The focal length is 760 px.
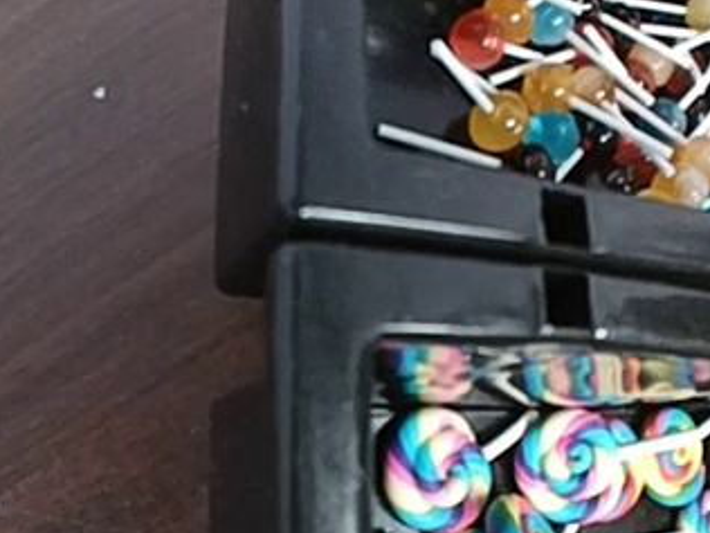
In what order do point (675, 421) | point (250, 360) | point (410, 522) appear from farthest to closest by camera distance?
point (250, 360)
point (675, 421)
point (410, 522)

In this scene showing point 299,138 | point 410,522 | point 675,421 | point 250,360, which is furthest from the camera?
point 250,360

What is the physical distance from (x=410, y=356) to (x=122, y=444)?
12.6 centimetres

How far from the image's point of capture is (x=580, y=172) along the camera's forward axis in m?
0.18

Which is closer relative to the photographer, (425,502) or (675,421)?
(425,502)

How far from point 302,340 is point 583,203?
0.04m

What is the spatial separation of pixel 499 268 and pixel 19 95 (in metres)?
0.18

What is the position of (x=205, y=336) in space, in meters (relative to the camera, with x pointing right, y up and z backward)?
(-0.040, -0.018, -0.198)

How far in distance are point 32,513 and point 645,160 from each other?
7.27 inches

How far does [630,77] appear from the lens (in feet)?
0.64

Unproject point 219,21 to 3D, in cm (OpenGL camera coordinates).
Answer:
(-4.1, 7.5, -22.2)

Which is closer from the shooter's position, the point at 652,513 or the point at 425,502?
the point at 425,502

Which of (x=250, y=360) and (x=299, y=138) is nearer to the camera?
(x=299, y=138)

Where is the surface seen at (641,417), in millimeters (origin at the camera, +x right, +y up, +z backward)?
(68, -35, -169)

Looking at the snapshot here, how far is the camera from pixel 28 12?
0.22 m

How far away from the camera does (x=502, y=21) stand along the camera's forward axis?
182 mm

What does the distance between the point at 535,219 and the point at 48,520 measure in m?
0.16

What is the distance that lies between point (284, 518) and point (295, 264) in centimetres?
2.6

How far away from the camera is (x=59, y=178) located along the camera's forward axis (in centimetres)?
20.6

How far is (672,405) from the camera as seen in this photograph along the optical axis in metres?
0.17

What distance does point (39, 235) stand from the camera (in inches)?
7.95

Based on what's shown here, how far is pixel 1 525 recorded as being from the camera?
18.1 cm

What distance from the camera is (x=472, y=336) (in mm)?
82
